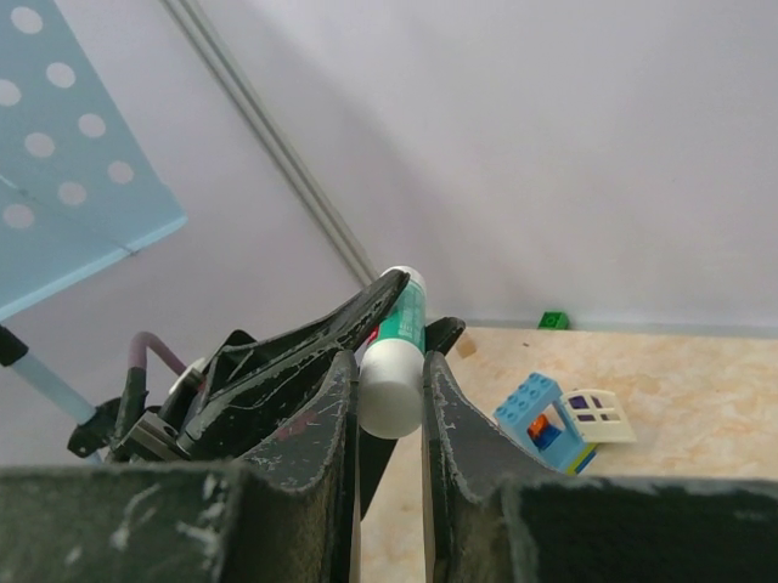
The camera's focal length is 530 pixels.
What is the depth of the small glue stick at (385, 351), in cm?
15.8
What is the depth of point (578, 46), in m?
0.509
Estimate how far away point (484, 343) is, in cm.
80.9
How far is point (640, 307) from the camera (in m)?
0.685
